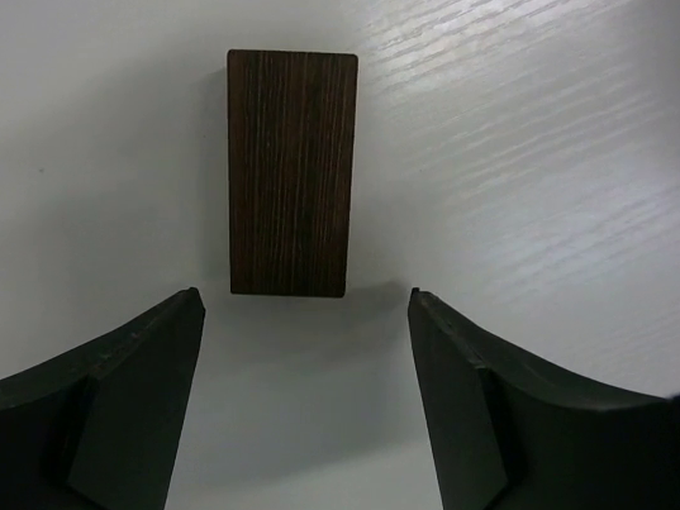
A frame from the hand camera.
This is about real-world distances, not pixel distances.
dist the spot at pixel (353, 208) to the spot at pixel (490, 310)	5.6 cm.
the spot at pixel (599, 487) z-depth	5.5 cm.
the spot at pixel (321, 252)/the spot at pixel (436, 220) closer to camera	The spot at pixel (321, 252).
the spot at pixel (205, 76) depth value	13.5 cm.
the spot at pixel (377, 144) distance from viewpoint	14.3 cm.
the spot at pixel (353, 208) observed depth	14.8 cm.
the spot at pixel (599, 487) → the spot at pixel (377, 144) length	10.6 cm.
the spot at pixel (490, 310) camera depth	16.0 cm.
